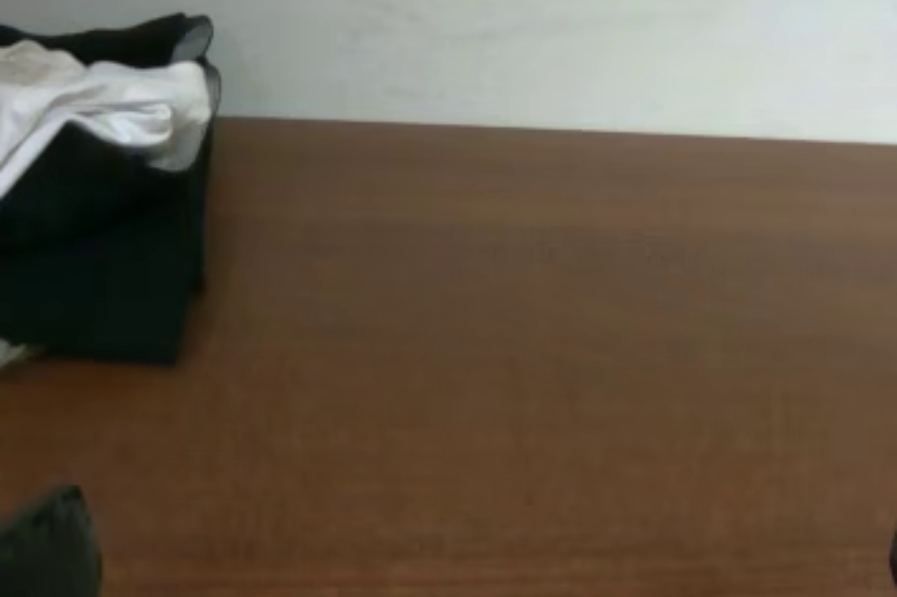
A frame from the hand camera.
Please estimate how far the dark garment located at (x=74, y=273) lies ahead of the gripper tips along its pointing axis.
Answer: About 10.1in along the axis.
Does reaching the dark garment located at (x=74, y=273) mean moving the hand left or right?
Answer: My answer: left.
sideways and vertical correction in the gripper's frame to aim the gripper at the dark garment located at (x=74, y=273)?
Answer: Shift 7.7in left and 4.3in down.
